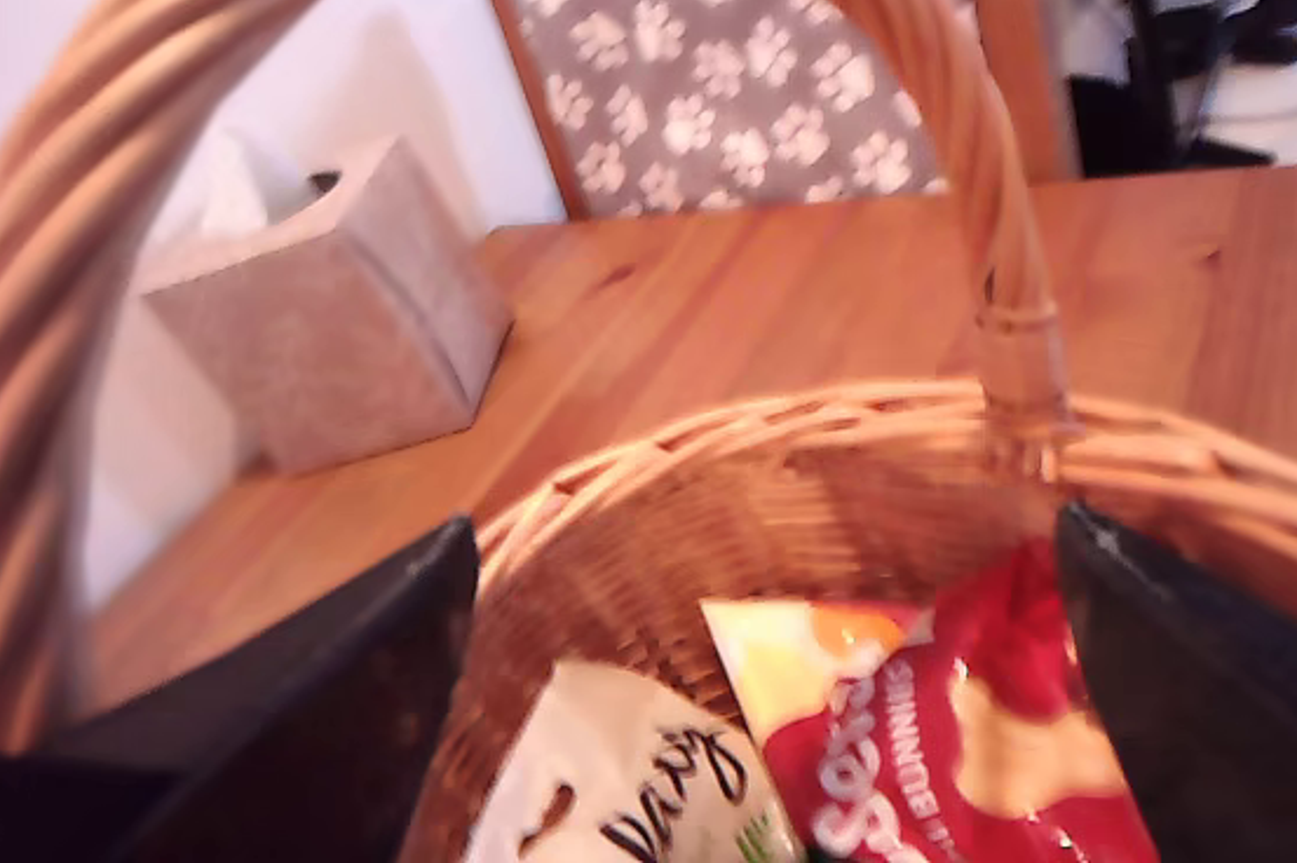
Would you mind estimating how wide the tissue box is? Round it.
14 cm
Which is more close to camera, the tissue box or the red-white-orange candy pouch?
The red-white-orange candy pouch
